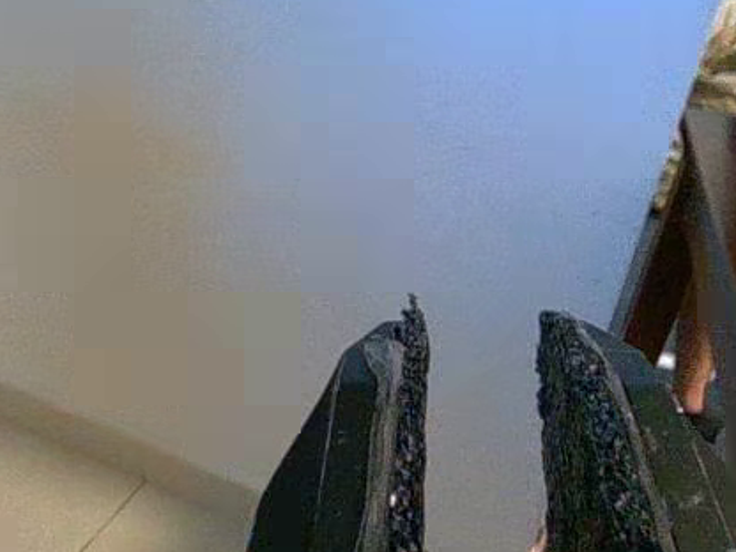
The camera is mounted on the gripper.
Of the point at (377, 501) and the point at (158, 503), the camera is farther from the point at (158, 503).
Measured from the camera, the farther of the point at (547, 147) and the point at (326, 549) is the point at (547, 147).
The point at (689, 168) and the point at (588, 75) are 11 centimeters apart.
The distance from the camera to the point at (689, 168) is 52 centimeters.
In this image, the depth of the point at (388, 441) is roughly 8 centimeters.
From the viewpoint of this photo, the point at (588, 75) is 49 centimeters away.
